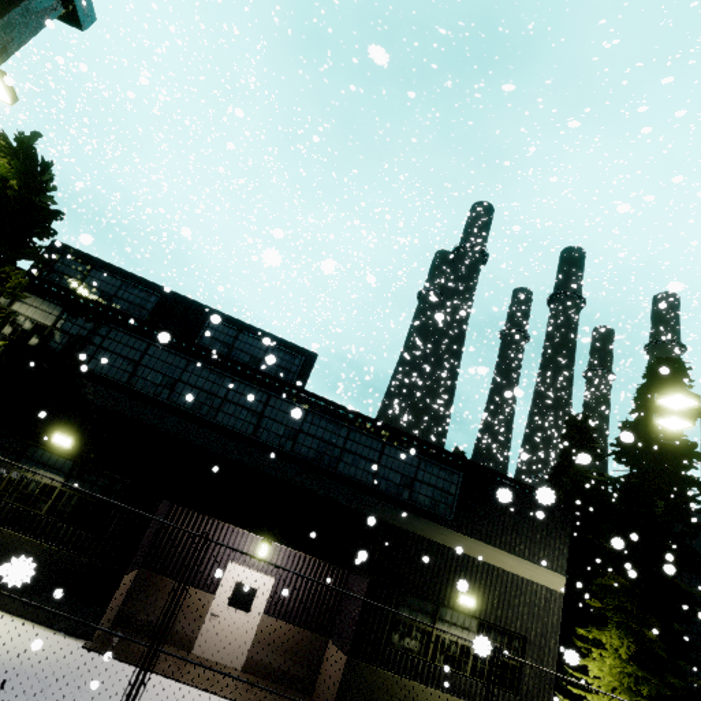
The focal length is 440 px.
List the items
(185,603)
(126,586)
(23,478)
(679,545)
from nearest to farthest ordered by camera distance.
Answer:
(23,478)
(126,586)
(185,603)
(679,545)

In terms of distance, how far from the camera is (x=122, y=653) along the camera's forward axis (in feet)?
32.4

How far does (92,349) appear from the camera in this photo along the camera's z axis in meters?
12.4

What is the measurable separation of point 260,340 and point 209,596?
8.87 meters

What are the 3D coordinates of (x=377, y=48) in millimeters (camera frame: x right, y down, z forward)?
(154, -1801, 2653)

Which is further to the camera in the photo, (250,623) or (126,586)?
(250,623)

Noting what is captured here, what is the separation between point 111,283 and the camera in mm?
16394

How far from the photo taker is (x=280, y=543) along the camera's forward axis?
37.1ft

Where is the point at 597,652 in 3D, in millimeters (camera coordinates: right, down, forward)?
(8607, 10590, 15375)

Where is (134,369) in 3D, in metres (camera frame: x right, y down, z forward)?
(-6.33, 0.57, 12.56)

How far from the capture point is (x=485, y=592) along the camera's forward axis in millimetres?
12752

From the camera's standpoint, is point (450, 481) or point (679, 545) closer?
point (450, 481)

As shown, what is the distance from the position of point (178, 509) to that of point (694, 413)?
1471 centimetres

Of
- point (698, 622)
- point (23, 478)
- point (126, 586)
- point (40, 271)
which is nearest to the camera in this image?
point (23, 478)

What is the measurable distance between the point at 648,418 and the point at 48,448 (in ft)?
87.1

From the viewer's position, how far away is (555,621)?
512 inches

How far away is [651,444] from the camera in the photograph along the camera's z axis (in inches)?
889

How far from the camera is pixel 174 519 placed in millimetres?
13018

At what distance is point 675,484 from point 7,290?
28.1 meters

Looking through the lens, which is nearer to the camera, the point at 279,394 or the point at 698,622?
the point at 279,394

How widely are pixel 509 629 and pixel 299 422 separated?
844 centimetres

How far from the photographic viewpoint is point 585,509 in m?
26.5

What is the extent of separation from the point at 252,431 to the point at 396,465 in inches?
181
